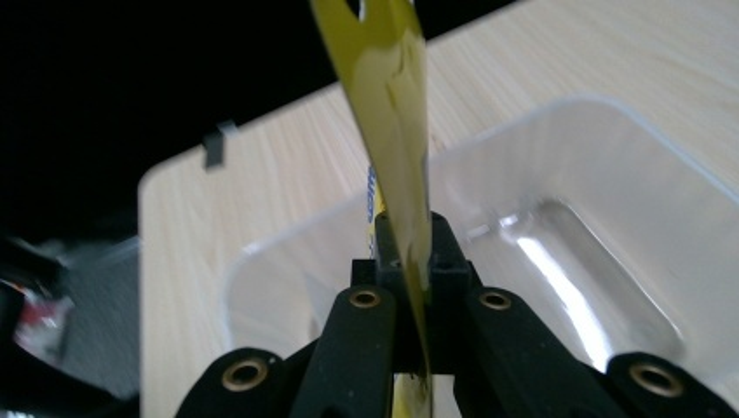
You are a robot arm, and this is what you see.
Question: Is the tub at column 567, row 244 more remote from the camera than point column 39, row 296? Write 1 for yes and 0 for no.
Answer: 0

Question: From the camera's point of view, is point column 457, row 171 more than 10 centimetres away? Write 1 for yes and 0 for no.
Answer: 1

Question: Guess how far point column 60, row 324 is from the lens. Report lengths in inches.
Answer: 43.2 inches.

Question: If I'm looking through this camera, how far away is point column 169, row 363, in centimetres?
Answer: 28.4 centimetres.

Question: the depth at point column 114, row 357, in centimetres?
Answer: 102.0 centimetres.

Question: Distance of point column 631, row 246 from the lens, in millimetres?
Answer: 236 millimetres.

